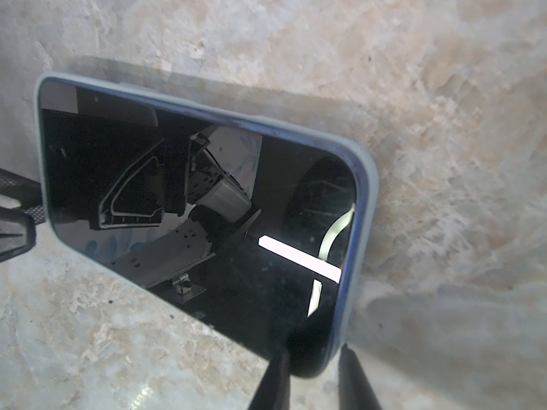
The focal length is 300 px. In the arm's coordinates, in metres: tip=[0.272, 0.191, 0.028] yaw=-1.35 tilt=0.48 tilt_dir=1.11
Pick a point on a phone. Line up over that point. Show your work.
Phone: pixel (219, 205)
Going straight down, the gripper lands at: (320, 349)
Gap right in the image ≈ -0.038 m
Gap up in the image ≈ 0.044 m
Image right, in the arm's axes = (cos(yaw), sin(yaw)) = (cos(-1.35), sin(-1.35)) = (0.219, -0.976)
Image up, in the arm's axes = (-sin(yaw), cos(yaw)) = (0.976, 0.219)
Move = gap right · image right + gap up · image up = -0.038 · (0.219, -0.976) + 0.044 · (0.976, 0.219) = (0.035, 0.047) m
New position = tip + move = (0.272, 0.191) + (0.035, 0.047) = (0.307, 0.238) m
Distance to move = √(0.035² + 0.047²) = 0.059 m
Already lined up (within 0.02 m)? 0.059 ≥ 0.02, so no
